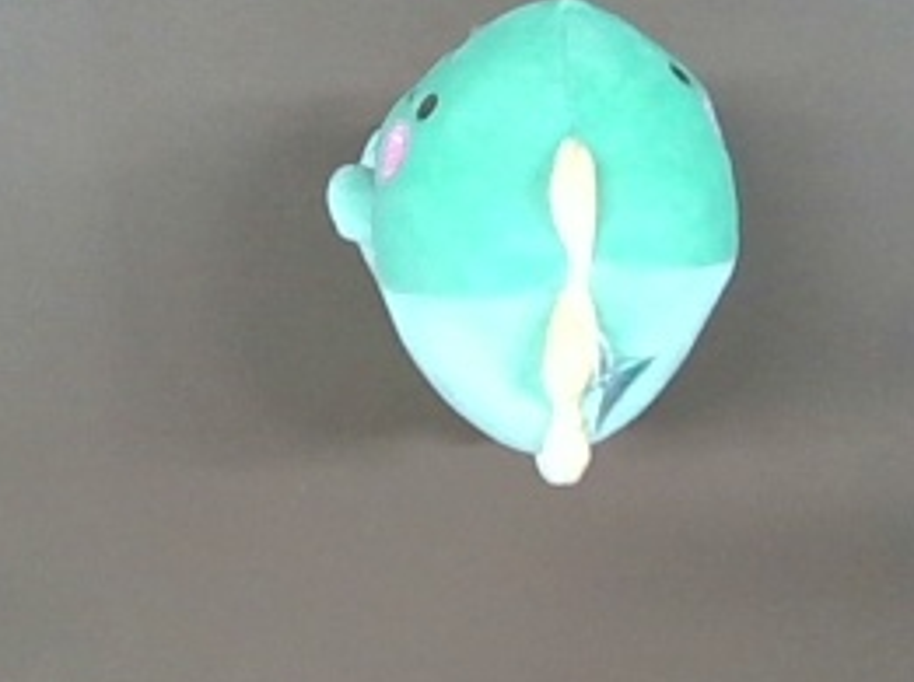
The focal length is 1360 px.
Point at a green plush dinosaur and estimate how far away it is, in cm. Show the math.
Location: (541, 204)
Opposite edges: (418, 364), (691, 78)
Size in the image = sqrt((691 - 418)^2 + (364 - 78)^2) = 395 px
Real size: about 10.8 cm
Distance from the camera = focal length * real size / size in the image = 1360 * 10.8 / 395 = 37.2 cm
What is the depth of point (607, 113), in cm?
34.8
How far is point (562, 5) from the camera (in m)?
0.362
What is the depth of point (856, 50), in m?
0.510
